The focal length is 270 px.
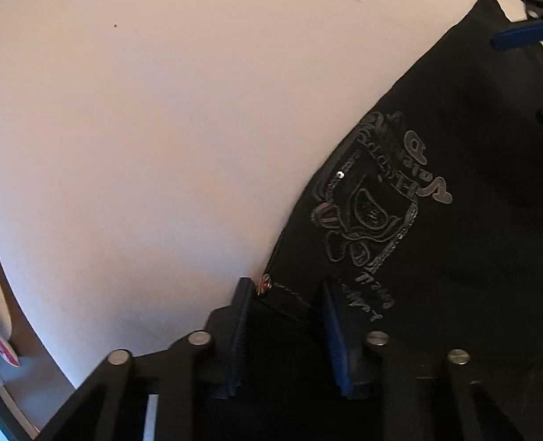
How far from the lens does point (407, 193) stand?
5.17 inches

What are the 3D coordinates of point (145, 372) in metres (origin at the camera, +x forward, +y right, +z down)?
(0.063, -0.036, 0.043)

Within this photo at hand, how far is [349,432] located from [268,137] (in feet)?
0.505

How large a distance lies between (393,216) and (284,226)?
5.5 cm

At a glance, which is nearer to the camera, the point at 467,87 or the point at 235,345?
the point at 235,345

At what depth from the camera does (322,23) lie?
15.7cm

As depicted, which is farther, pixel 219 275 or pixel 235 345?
pixel 219 275

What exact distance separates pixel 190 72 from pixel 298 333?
5.79 inches

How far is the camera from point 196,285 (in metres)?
0.116

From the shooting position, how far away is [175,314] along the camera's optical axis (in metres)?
0.112

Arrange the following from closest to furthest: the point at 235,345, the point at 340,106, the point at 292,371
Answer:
the point at 235,345, the point at 292,371, the point at 340,106

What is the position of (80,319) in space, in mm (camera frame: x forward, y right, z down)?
(106, -95, 49)

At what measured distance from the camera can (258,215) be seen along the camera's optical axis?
0.410ft

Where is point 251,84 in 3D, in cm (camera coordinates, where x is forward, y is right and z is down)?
(13.9, -1.2, -7.5)

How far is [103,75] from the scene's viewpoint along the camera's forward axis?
13.1 centimetres

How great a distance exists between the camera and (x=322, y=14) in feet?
0.524

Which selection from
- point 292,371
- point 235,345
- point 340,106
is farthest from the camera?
point 340,106

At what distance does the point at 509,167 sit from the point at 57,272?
286 millimetres

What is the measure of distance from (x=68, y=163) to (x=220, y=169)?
0.089 m

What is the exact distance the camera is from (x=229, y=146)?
0.130 m

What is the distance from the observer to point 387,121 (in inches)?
5.53

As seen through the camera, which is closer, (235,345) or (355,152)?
(235,345)

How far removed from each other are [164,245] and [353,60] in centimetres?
15.7
